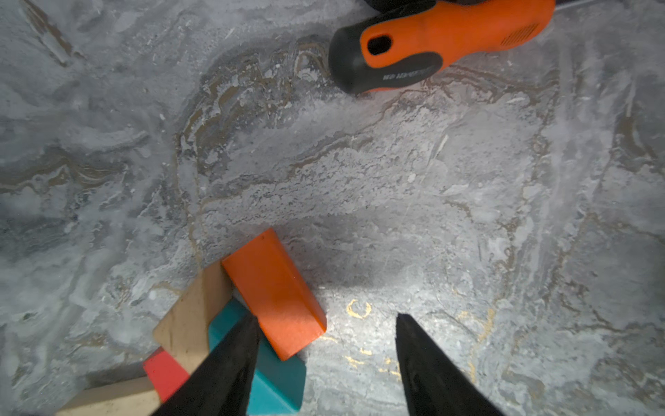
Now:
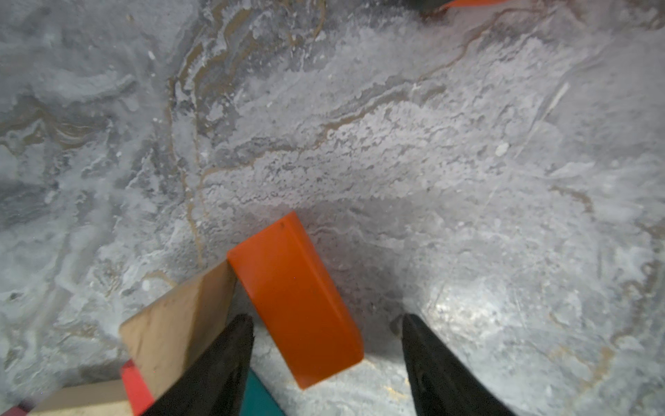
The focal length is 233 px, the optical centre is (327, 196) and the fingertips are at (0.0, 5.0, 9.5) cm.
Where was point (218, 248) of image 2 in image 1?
[214, 260]
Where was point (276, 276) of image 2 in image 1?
[261, 274]
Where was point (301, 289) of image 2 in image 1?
[280, 287]
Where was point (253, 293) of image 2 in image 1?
[244, 292]
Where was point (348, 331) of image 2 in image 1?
[317, 315]
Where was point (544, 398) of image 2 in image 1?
[456, 350]
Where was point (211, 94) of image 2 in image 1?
[208, 144]
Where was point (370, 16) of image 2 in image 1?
[321, 93]
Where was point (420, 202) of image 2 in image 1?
[362, 216]
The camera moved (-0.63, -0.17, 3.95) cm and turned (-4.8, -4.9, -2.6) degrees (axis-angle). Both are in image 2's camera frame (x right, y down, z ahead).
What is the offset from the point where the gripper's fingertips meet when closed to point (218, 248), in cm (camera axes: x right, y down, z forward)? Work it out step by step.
In image 1: (214, 260)
Lens distortion: small
Without the rotation = (214, 260) rotated by (4.8, 4.9, 2.6) degrees = (237, 233)
Parallax in x = 237 - 218 = 19 px
Pixels from centre = 237 - 327 = -90 px
Depth = (focal length * move right - pixels from centre * move ahead) / parallax = (233 * (-0.63) - (-90) * 3.95) / 19 = (-146.79 - (-355.5)) / 19 = 208.71 / 19 = 11.0 cm
Right of the camera: about -5.2 cm
Down from the camera: about 2.3 cm
Offset = (right, down, depth) - fingertips = (-5.2, 2.3, 11.0) - (0.0, 5.0, 9.5) = (-5.2, -2.7, 1.5) cm
Between the fingers? no
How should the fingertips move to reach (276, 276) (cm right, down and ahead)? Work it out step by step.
In image 1: (261, 274)
Lens distortion: small
Without the rotation = (261, 274) rotated by (4.8, 4.9, 2.6) degrees = (280, 249)
Parallax in y = 249 - 276 = -27 px
Pixels from centre = 249 - 196 = 53 px
Depth = (focal length * move down - pixels from centre * move ahead) / parallax = (233 * (-0.17) - 53 * 3.95) / (-27) = (-39.61 - 209.35) / (-27) = -248.96 / (-27) = 9.2 cm
Right of the camera: about -2.0 cm
Down from the camera: about 3.0 cm
Offset = (right, down, depth) - fingertips = (-2.0, 3.0, 9.2) - (0.0, 5.0, 9.5) = (-2.0, -2.0, -0.3) cm
Between the fingers? no
